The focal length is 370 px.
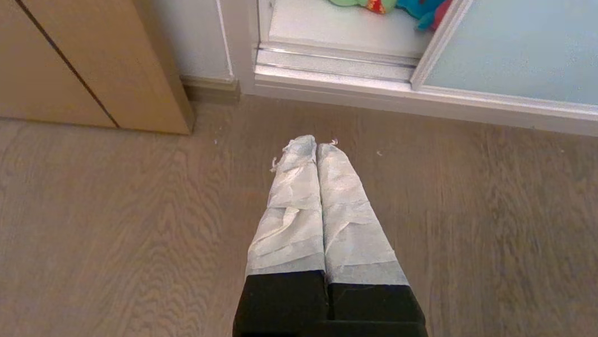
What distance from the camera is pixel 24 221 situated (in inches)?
28.29

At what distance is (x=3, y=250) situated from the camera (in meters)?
0.693

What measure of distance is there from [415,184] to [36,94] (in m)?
0.794

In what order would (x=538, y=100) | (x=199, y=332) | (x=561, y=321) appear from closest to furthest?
(x=199, y=332) < (x=561, y=321) < (x=538, y=100)

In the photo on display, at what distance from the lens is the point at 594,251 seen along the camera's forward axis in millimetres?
779

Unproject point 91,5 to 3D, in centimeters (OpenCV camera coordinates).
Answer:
(-27.0, -21.3, 45.5)

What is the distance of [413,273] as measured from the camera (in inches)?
28.89

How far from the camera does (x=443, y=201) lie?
2.625 feet

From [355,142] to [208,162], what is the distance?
0.334m

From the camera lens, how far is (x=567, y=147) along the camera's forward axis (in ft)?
2.875

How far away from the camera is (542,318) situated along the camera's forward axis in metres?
0.718

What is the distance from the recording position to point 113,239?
28.21 inches

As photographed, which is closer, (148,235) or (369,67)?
(148,235)

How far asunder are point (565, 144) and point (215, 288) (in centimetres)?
85.4

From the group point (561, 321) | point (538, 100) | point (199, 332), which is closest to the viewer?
point (199, 332)

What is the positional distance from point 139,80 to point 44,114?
30.0 cm

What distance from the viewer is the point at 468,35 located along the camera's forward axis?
0.663m

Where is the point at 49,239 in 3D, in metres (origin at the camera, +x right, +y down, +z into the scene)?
(-0.508, 0.145, 0.708)

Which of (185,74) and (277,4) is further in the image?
(277,4)

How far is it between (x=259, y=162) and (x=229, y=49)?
0.803 feet

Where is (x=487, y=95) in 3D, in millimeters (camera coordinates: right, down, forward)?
(416, -162, 825)

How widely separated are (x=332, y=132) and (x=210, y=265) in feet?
1.308

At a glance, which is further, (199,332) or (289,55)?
(289,55)
